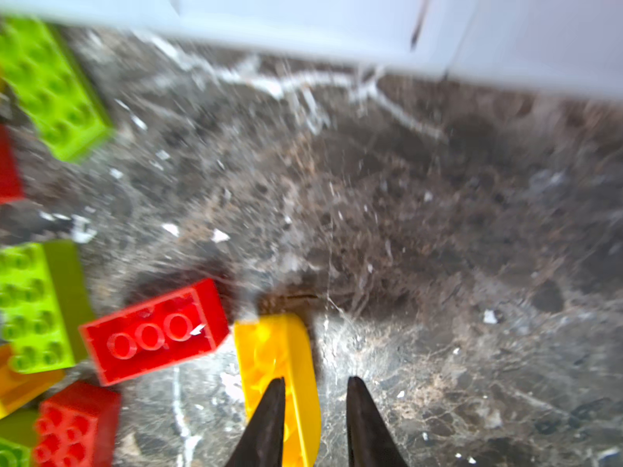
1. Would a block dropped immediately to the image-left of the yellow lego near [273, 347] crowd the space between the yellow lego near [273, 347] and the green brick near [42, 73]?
Yes
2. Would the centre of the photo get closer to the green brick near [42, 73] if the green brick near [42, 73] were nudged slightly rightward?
Yes
